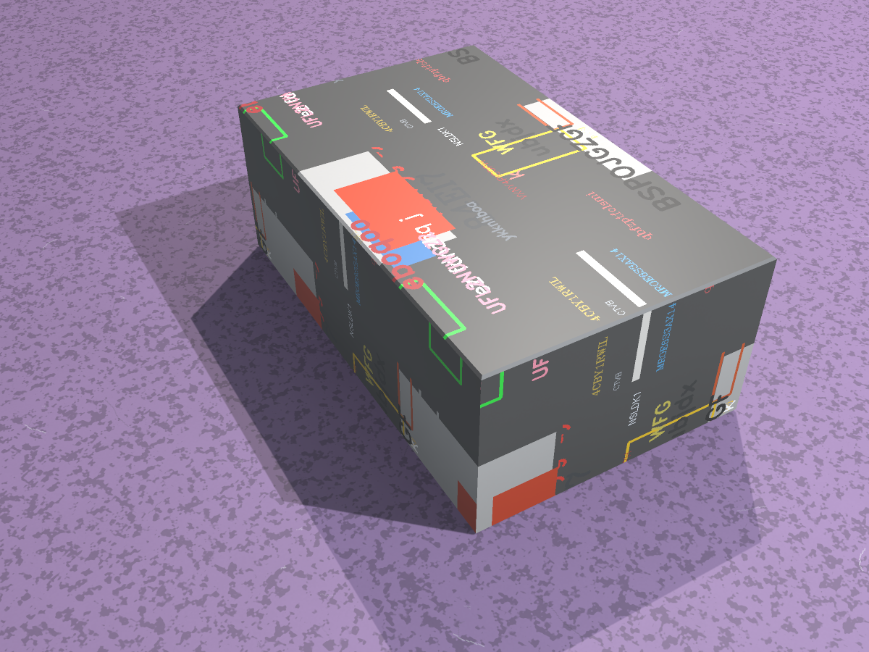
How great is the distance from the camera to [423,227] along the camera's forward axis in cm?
29.5

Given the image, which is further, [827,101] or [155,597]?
[827,101]

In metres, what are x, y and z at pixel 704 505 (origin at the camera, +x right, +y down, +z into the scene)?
(0.081, 0.054, 0.293)

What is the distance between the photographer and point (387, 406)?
318mm

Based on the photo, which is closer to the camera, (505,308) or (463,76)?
(505,308)

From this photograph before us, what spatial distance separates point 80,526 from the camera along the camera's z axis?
0.947 feet

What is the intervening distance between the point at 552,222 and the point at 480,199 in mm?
25

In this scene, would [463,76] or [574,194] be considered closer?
[574,194]

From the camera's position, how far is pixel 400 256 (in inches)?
11.18

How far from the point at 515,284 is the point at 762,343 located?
0.400 ft

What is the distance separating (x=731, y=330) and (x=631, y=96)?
9.07 inches

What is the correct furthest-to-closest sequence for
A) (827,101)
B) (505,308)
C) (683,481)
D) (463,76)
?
(827,101), (463,76), (683,481), (505,308)

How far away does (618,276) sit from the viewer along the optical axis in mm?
276

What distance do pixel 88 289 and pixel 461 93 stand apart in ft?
0.524

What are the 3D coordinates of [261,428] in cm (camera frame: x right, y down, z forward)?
(-5.6, 3.3, 31.8)

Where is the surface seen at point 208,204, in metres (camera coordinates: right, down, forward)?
(-0.096, -0.052, 0.419)

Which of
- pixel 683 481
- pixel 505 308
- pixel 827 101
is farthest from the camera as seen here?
pixel 827 101

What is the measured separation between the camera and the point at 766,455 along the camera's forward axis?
308 mm

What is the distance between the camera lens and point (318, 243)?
0.325 metres

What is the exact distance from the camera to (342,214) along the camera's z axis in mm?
301

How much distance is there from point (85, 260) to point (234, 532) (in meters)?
0.156

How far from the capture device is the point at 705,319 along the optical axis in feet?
0.926

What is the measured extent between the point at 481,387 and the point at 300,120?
0.475 feet
